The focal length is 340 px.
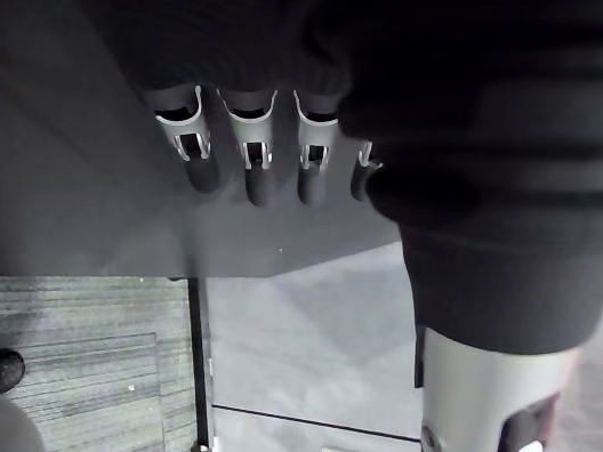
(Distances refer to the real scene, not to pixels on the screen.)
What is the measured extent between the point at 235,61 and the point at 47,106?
0.074 meters

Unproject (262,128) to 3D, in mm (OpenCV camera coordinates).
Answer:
(-13, -32, 117)

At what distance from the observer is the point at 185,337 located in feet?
2.528

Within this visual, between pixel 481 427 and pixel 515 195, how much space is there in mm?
51

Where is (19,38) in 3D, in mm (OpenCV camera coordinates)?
(-59, -39, 80)

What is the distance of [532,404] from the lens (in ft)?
0.189

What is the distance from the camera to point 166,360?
74.1 centimetres

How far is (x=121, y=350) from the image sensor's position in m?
0.703

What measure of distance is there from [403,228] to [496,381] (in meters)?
0.032

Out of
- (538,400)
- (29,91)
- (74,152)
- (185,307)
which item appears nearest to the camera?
(538,400)

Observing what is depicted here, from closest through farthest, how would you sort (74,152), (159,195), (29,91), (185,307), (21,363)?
(29,91) < (74,152) < (159,195) < (21,363) < (185,307)

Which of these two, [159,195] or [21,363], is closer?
[159,195]

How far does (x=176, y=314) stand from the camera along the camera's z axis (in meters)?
0.773

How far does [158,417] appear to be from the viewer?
0.713 meters

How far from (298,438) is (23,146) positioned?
65.2 centimetres

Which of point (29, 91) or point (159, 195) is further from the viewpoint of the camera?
point (159, 195)

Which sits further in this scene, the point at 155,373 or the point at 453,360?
the point at 155,373

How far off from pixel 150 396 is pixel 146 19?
0.811 m

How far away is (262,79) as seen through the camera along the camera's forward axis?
0.063m

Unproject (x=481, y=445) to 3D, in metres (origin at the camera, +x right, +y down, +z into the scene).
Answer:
(0.038, 0.046, 0.068)

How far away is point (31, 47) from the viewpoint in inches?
3.28

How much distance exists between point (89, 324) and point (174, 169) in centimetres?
64.6

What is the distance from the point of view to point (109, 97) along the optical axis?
0.104 meters
